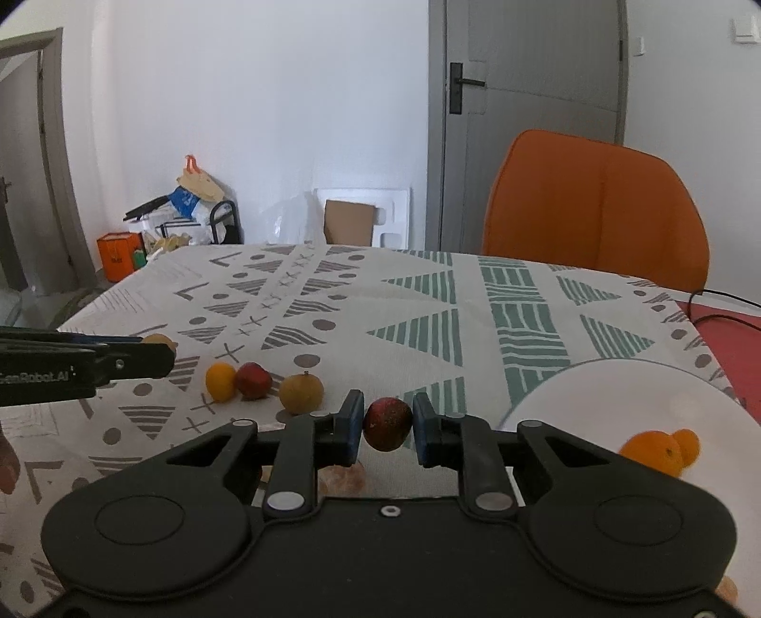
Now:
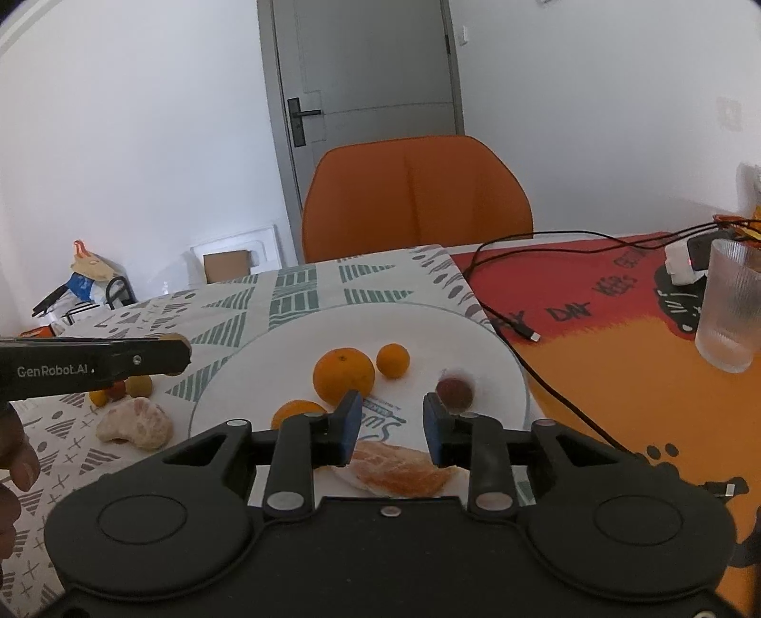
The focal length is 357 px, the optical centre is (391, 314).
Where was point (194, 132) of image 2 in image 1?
[342, 72]
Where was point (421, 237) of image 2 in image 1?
[600, 254]
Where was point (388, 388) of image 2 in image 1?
hidden
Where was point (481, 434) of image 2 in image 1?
on the gripper
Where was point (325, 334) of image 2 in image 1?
[613, 395]
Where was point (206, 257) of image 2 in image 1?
[329, 202]
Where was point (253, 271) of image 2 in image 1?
[378, 231]
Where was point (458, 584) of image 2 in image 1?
on the gripper
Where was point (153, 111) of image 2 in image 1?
[298, 41]
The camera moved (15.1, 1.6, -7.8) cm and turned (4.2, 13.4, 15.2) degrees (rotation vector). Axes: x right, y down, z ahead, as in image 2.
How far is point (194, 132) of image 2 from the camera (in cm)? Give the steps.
In image 1: (342, 72)
Lens distortion: too large to triangulate
Depth ~ 132.1 cm
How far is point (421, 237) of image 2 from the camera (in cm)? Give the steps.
In image 1: (600, 254)
Lens distortion: too large to triangulate
Depth ~ 74.7 cm
